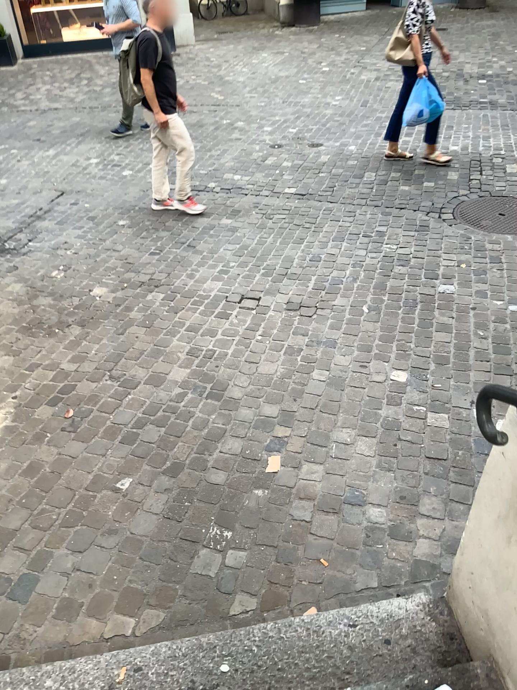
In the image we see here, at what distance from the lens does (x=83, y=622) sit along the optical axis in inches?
76.6

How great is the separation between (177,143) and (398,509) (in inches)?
138

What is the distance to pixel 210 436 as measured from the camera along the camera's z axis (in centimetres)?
268

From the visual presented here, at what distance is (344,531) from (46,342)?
211 cm

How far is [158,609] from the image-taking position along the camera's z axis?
1982mm

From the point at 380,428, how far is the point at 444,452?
31 centimetres

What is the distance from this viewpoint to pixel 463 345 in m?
3.17

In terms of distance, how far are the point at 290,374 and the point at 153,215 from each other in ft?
8.22

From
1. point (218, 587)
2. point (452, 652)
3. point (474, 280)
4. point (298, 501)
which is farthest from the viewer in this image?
point (474, 280)

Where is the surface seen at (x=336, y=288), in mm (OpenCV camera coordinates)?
(524, -325, 3789)

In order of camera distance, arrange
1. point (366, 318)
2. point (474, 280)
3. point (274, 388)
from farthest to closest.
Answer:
1. point (474, 280)
2. point (366, 318)
3. point (274, 388)

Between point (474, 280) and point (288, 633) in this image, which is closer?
point (288, 633)

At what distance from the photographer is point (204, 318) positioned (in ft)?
11.7

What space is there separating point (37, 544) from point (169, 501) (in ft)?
1.72

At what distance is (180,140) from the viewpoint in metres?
4.68

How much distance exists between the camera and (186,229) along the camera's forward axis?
4688 millimetres

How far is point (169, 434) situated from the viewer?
107 inches

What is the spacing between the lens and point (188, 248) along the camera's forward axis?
4391 mm

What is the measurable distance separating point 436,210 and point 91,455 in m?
3.57

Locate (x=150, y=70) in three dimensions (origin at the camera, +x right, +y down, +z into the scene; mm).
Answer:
(-802, -2011, 4312)

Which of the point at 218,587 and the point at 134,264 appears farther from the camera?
the point at 134,264

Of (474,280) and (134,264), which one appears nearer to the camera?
(474,280)

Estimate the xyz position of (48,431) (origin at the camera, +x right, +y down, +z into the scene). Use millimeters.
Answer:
(-1003, 449, 2752)
